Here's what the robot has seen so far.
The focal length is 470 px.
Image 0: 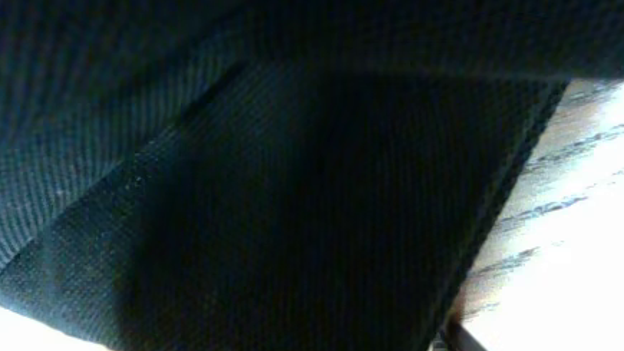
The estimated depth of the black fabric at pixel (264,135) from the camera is 73 mm.
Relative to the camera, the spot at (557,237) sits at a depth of 73 mm.
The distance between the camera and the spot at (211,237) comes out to 75 mm.
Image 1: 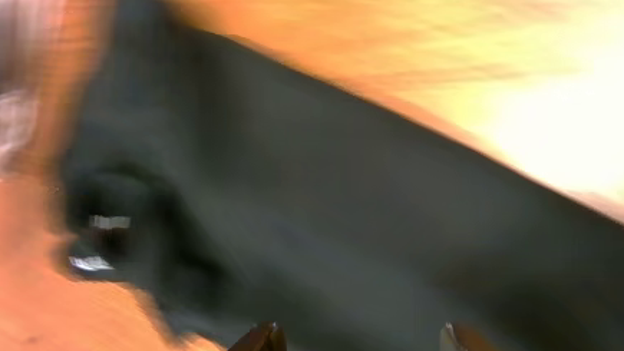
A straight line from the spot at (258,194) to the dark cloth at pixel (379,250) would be 82 mm long.
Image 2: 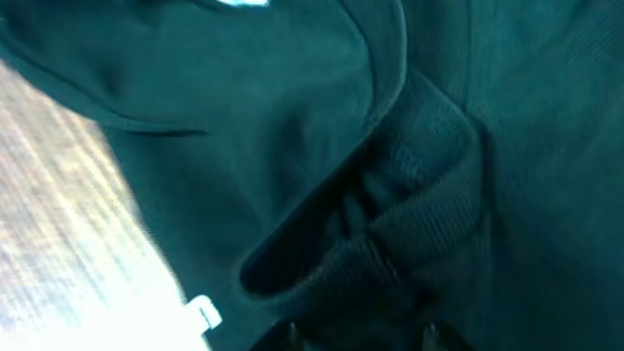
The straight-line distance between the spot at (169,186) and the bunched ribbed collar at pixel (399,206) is 62 mm.
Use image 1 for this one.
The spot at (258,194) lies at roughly 277 mm from the camera.
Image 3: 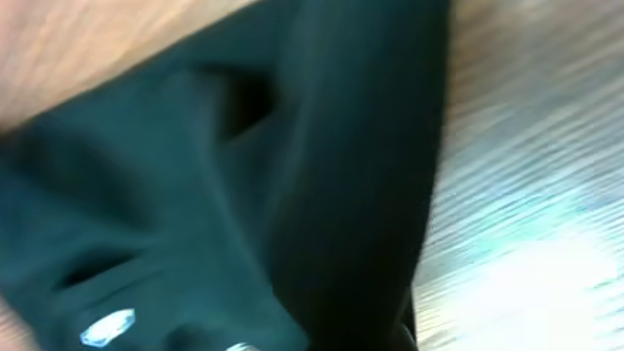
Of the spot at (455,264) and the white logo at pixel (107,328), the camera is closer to the spot at (455,264).
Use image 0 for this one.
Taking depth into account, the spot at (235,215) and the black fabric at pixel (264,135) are 13 mm apart.
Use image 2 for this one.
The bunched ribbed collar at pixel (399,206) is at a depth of 114 mm.
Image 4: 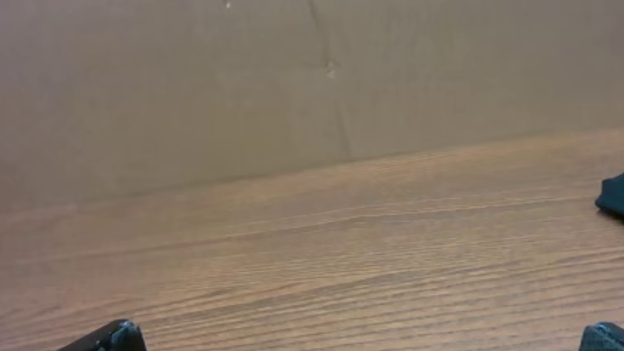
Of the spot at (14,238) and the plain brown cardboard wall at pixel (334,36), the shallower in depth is the plain brown cardboard wall at pixel (334,36).
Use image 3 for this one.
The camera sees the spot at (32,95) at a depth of 273 mm.
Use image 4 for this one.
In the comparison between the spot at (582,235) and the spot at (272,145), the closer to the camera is the spot at (582,235).
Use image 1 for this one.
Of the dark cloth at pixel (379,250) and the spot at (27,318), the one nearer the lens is the dark cloth at pixel (379,250).
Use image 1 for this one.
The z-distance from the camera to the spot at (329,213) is 252 mm.
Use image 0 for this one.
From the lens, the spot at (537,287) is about 80 mm away.
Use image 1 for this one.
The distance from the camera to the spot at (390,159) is 231 mm.
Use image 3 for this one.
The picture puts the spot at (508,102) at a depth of 181 mm.
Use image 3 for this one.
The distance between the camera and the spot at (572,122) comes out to 175 mm.
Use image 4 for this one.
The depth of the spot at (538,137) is 569 mm.
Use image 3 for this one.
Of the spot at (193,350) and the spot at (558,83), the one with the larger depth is the spot at (193,350).
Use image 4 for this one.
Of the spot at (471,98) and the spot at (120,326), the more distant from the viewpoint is the spot at (471,98).
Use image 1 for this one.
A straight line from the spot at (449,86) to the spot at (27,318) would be 424 mm long.
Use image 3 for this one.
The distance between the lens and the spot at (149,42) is 230 mm.
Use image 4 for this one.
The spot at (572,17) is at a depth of 502 mm.
